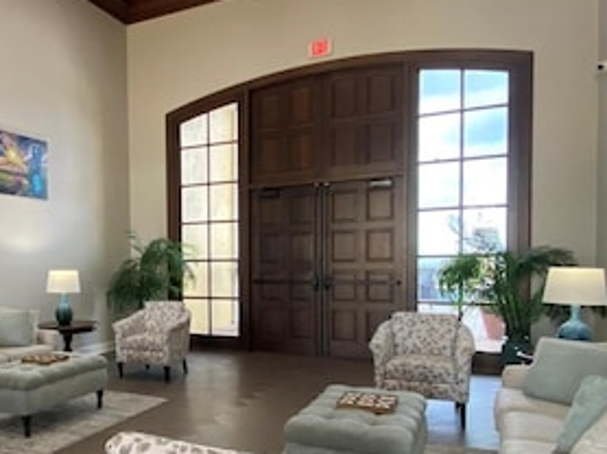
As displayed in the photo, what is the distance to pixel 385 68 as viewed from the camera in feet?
24.9

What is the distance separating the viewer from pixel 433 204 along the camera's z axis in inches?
292

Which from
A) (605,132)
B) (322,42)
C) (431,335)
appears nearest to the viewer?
(431,335)

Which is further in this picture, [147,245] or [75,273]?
[147,245]

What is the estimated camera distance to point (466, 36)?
734 cm

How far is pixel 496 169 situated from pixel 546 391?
3765 millimetres

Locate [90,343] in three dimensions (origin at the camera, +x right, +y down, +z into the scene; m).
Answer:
(-2.91, 1.59, 7.34)

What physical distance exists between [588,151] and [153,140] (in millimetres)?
5308

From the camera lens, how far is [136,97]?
28.2 ft

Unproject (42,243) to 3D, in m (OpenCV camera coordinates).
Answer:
(-3.20, 0.18, 6.55)

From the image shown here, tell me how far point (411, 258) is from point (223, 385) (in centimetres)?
287

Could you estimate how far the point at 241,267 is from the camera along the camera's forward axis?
8.14 meters

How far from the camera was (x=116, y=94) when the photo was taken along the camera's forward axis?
8349 millimetres

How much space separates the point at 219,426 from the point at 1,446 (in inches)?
63.4

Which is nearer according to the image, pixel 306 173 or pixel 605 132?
pixel 605 132

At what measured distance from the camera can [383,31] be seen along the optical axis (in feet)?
24.9

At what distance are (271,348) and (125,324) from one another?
8.06 feet

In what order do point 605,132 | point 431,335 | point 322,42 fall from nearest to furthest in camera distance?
point 431,335
point 605,132
point 322,42

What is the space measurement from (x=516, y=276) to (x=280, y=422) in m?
3.24

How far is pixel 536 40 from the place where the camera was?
7.14 metres

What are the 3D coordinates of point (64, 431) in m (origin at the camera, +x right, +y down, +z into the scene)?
(-1.79, 1.54, 3.93)

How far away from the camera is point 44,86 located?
6838 mm
